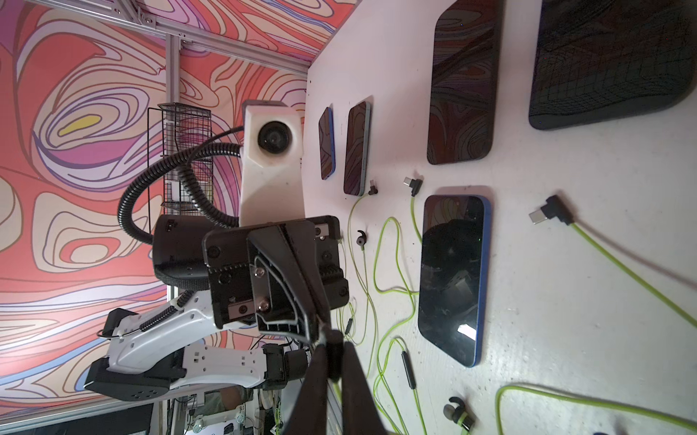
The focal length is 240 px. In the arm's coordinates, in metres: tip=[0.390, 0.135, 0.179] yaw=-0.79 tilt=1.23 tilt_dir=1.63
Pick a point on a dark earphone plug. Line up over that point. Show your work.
Dark earphone plug: pixel (331, 348)
Spot straight below the gripper: (567, 322)
Error right in the picture ~ 0.009 m, after correcting for the viewing angle (in raw pixels, the point is left of the landing spot)
Error up in the picture ~ 0.005 m, after correcting for the viewing angle (in raw pixels, the point is below the landing spot)
Picture right, in the arm's axes = (cos(yaw), sin(yaw)) = (cos(-0.79), sin(-0.79)) = (0.704, -0.710)
Picture up, in the arm's axes = (-sin(yaw), cos(yaw)) = (0.710, 0.704)
Move = error right * picture right + error up * picture up = 0.009 * (0.704, -0.710) + 0.005 * (0.710, 0.704) = (0.010, -0.003) m
New position = tip + move = (0.390, 0.135) + (0.010, -0.003) = (0.400, 0.132) m
Length of the move = sqrt(0.010**2 + (-0.003)**2) = 0.010 m
Lined up to begin with (within 0.02 m)? 0.010 < 0.02, so yes
